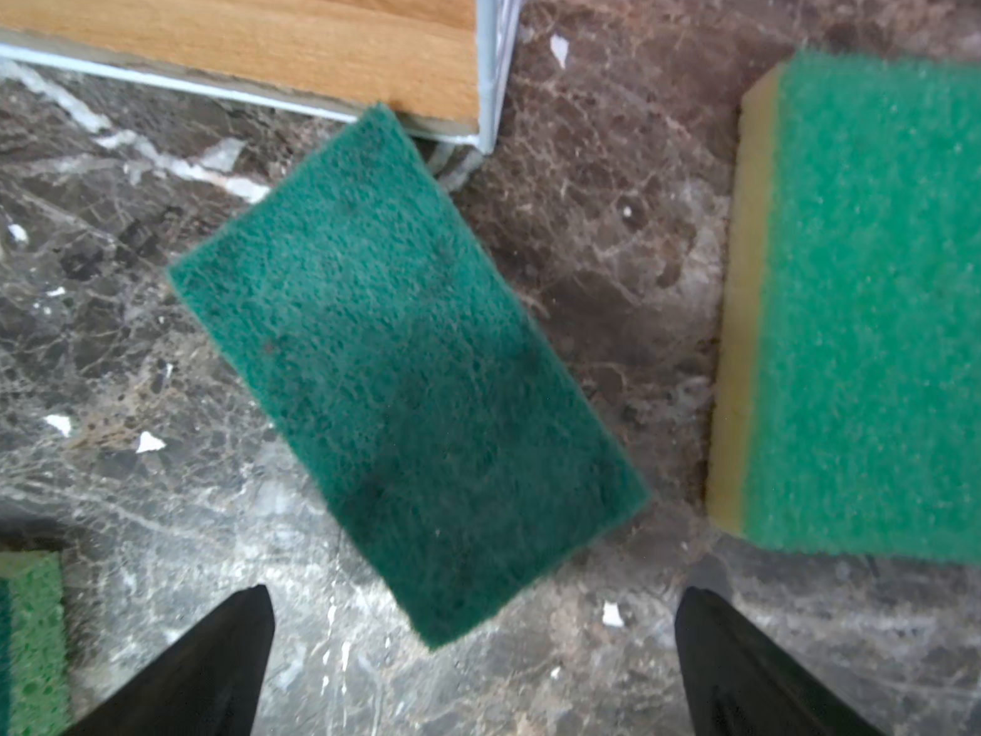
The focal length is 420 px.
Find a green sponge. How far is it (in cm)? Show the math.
Pixel: (352, 301)
Opposite edges: (276, 190), (543, 572)
Size in pixels = √((543 - 276)² + (572 - 190)²) = 466 px
True size ≈ 11.5 cm
Depth = focal length × true size / size in pixels = 420 × 11.5 / 466 = 10.4 cm
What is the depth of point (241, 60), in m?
0.113
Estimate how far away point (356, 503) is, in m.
0.111
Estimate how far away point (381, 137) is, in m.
0.107
